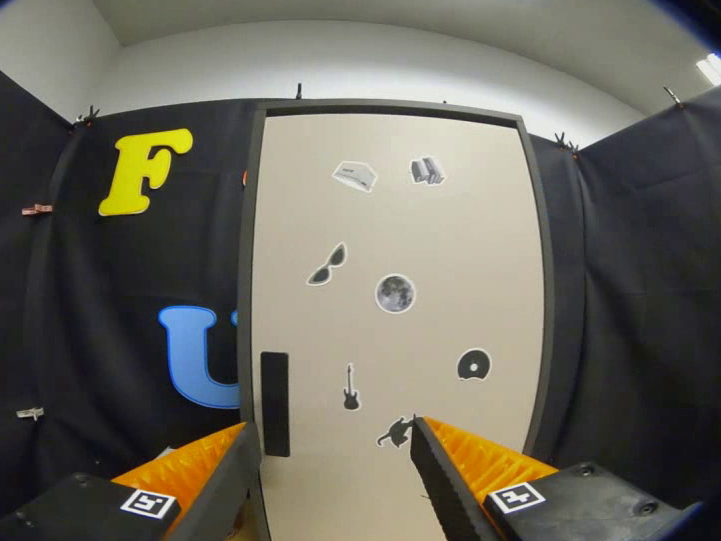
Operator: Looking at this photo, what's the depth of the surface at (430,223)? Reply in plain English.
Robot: 37.3cm.
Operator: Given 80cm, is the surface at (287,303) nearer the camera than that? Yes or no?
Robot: yes
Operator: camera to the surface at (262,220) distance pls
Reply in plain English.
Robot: Depth: 37.3cm.
